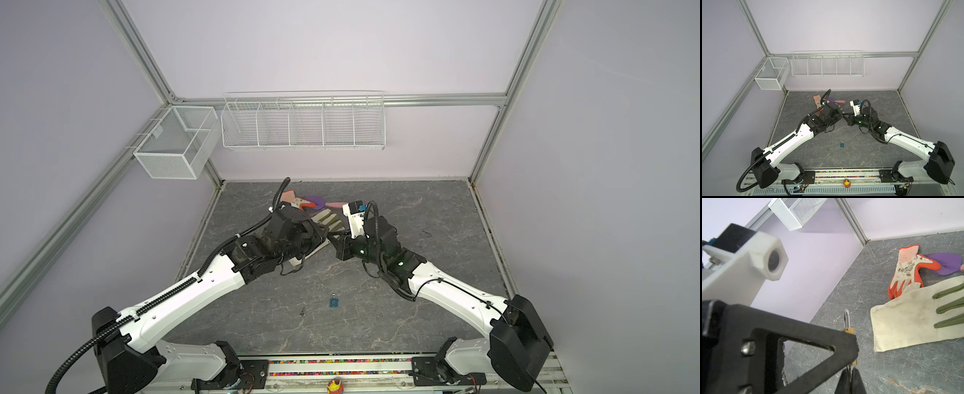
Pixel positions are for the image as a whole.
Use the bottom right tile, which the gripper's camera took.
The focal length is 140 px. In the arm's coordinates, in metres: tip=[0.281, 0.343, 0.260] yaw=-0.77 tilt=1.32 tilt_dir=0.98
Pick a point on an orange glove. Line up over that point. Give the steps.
Orange glove: at (907, 271)
Going straight down, the gripper lands at: (848, 377)
Offset right in the picture ≈ 0.073 m
Offset up in the picture ≈ 0.328 m
Picture right, in the arm's axes = (cos(yaw), sin(yaw)) = (cos(-0.77), sin(-0.77)) = (0.718, -0.696)
Picture up, in the arm's axes = (-sin(yaw), cos(yaw)) = (0.696, 0.718)
Move = offset right × picture right + offset up × picture up = 0.073 × (0.718, -0.696) + 0.328 × (0.696, 0.718) = (0.281, 0.185) m
New position = tip + move = (0.281, 0.343) + (0.281, 0.185) = (0.562, 0.528) m
Length of the move = √(0.281² + 0.185²) = 0.336 m
Already lined up (within 0.02 m)? 0.336 ≥ 0.02, so no
